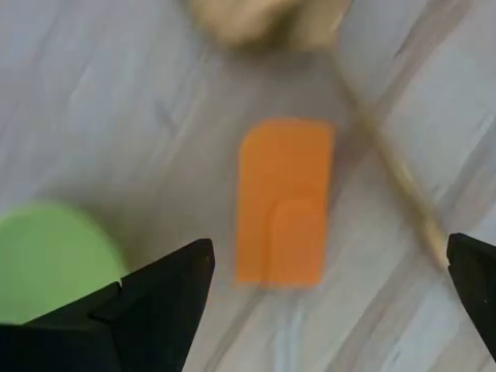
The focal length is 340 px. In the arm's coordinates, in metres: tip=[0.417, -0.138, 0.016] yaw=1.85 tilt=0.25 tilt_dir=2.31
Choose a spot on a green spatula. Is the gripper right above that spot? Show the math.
Green spatula: at (40, 259)
Spot straight below the gripper: (316, 234)
Gap right in the picture ≈ -0.089 m
Gap up in the picture ≈ -0.001 m
Picture right, in the arm's axes = (cos(yaw), sin(yaw)) = (cos(1.85), sin(1.85)) = (-0.276, 0.961)
Picture up, in the arm's axes = (-sin(yaw), cos(yaw)) = (-0.961, -0.276)
Move = gap right · picture right + gap up · picture up = -0.089 · (-0.276, 0.961) + (-0.001) · (-0.961, -0.276) = (0.026, -0.085) m
Target = tip + move = (0.417, -0.138) + (0.026, -0.085) = (0.443, -0.223) m
Distance to move = √(0.026² + (-0.085)²) = 0.089 m
Lined up (within 0.02 m)? 0.089 ≥ 0.02, so no
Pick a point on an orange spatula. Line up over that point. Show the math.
Orange spatula: at (285, 200)
Spot straight below the gripper: (316, 234)
Gap right in the picture ≈ -0.011 m
Gap up in the picture ≈ 0.013 m
Picture right, in the arm's axes = (cos(yaw), sin(yaw)) = (cos(1.85), sin(1.85)) = (-0.276, 0.961)
Picture up, in the arm's axes = (-sin(yaw), cos(yaw)) = (-0.961, -0.276)
Move = gap right · picture right + gap up · picture up = -0.011 · (-0.276, 0.961) + 0.013 · (-0.961, -0.276) = (-0.009, -0.014) m
Target = tip + move = (0.417, -0.138) + (-0.009, -0.014) = (0.408, -0.152) m
Distance to move = √((-0.009)² + (-0.014)²) = 0.017 m
Lined up before moving (within 0.02 m)? 0.017 < 0.02, so yes
